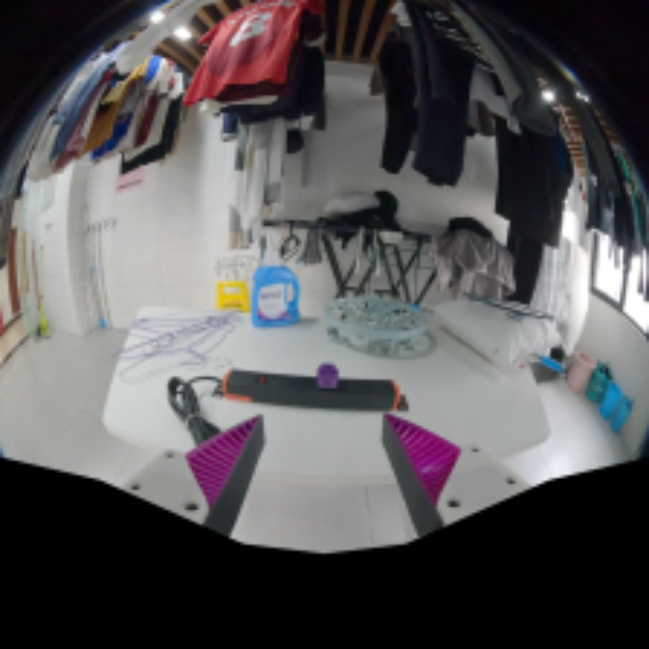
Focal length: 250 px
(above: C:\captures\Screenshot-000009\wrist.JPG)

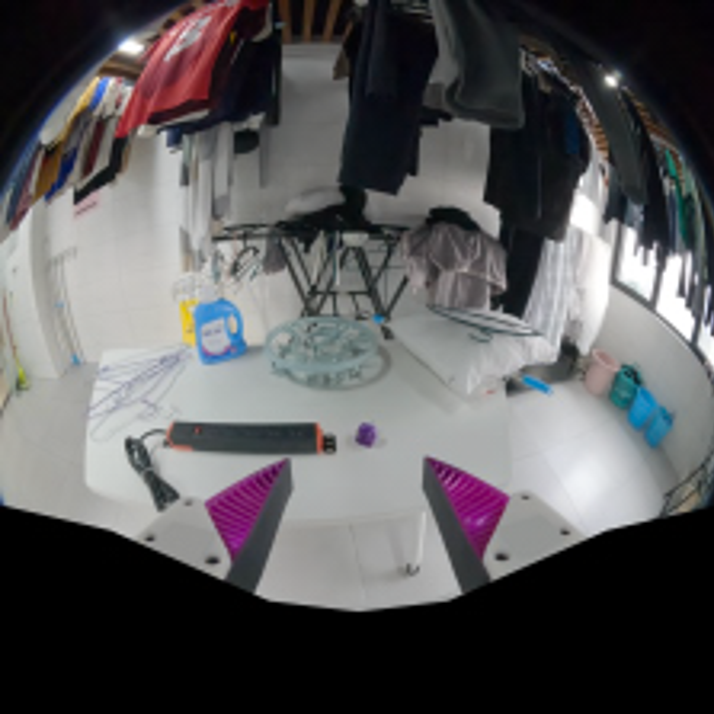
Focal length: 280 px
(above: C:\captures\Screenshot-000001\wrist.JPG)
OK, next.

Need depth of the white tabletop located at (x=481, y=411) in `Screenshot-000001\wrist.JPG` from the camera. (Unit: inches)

Measured from the camera, the white tabletop located at (x=481, y=411) in `Screenshot-000001\wrist.JPG` is 25.9 in away.

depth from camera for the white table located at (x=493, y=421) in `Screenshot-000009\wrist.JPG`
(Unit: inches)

The white table located at (x=493, y=421) in `Screenshot-000009\wrist.JPG` sits 15.9 in from the camera.

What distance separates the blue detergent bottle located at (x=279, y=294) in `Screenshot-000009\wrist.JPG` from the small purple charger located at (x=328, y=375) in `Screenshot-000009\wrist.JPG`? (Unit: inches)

Measured point to point, the blue detergent bottle located at (x=279, y=294) in `Screenshot-000009\wrist.JPG` and the small purple charger located at (x=328, y=375) in `Screenshot-000009\wrist.JPG` are 15.6 in apart.

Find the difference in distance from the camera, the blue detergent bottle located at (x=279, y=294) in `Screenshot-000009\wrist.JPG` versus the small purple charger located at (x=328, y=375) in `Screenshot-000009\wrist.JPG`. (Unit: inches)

Measured from the camera, the blue detergent bottle located at (x=279, y=294) in `Screenshot-000009\wrist.JPG` sits behind the small purple charger located at (x=328, y=375) in `Screenshot-000009\wrist.JPG` by 12.9 in.

